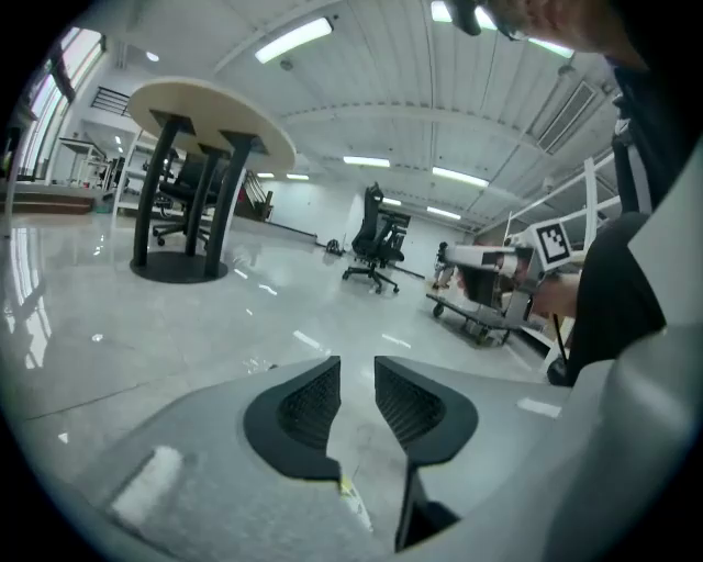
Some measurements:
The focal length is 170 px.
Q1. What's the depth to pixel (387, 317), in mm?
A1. 1005 millimetres

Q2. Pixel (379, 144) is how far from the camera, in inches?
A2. 121.7 inches

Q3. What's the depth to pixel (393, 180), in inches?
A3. 178.8 inches

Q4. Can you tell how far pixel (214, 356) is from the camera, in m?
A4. 0.319 metres

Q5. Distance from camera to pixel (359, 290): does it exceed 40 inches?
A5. yes

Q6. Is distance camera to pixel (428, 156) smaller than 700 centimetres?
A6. yes

